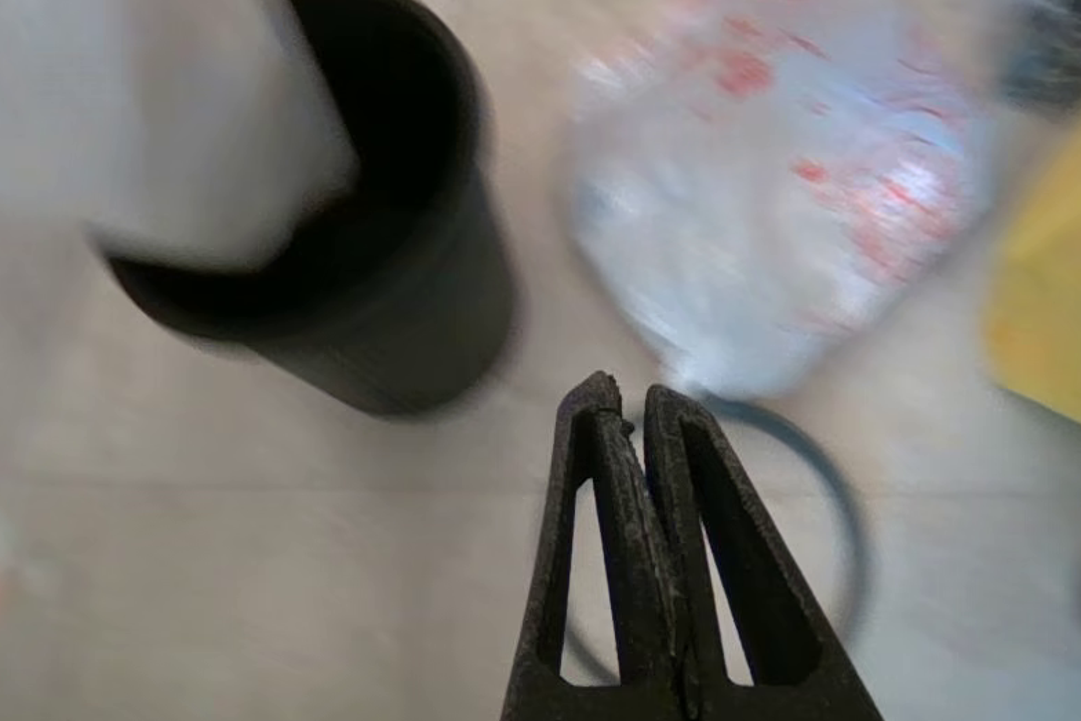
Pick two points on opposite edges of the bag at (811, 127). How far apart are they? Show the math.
Physical span ≈ 28.3 cm
Edge pixels: (609, 288), (924, 39)
Span in the image = √((924 − 609)² + (288 − 39)²) = 402 px
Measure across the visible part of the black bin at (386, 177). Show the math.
Physical span ≈ 21.5 cm
Edge pixels: (270, 360), (465, 54)
Span in the image = √((465 − 270)² + (360 − 54)²) = 363 px
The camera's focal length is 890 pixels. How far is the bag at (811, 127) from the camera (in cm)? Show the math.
Depth = focal length × physical span / span in the image = 890 × 28.3 / 402 = 62.7 cm
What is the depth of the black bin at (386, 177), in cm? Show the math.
Depth = focal length × physical span / span in the image = 890 × 21.5 / 363 = 52.7 cm
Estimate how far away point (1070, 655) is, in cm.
65.0
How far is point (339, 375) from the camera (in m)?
0.599
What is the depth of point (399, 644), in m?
0.722
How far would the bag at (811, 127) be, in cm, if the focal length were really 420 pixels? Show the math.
Depth = focal length × physical span / span in the image = 420 × 28.3 / 402 = 29.6 cm
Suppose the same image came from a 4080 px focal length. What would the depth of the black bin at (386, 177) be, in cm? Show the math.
Depth = focal length × physical span / span in the image = 4080 × 21.5 / 363 = 241.7 cm
